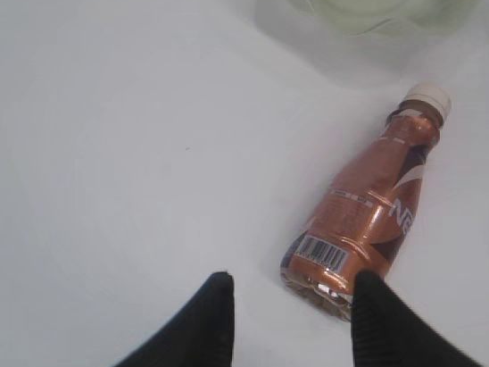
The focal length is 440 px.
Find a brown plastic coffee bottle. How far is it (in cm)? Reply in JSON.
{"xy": [361, 223], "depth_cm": 24.3}
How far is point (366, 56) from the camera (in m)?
0.352
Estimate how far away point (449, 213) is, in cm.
31.2
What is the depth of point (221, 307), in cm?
10.0
